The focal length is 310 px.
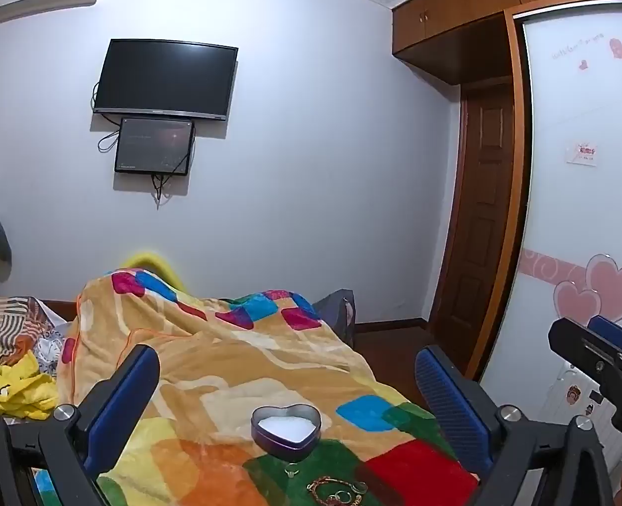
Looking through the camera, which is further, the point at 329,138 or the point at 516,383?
the point at 329,138

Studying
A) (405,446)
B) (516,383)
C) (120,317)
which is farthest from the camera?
(516,383)

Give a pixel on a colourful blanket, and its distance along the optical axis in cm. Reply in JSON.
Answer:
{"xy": [206, 388], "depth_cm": 46.4}

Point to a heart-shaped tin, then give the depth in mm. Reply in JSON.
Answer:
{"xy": [286, 430], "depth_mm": 377}

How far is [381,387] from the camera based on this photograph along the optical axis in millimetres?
559

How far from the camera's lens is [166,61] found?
1.213 metres

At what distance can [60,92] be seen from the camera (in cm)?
105.3

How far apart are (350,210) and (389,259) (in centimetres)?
48.7

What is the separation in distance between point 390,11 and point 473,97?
89.3 cm

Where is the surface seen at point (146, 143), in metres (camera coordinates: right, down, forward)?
(-0.796, -0.548, 1.279)

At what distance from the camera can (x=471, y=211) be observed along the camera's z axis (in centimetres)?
197.7

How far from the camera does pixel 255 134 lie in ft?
5.126

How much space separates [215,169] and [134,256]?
25.18 inches

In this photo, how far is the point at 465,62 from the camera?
1579 millimetres

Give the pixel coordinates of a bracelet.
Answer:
(338, 490)

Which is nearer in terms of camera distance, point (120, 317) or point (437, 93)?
point (120, 317)

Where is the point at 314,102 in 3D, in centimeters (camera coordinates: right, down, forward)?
(3.2, -88.6, 165.3)

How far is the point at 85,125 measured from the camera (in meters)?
1.173

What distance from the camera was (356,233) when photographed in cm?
195.3

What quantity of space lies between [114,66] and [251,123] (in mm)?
832
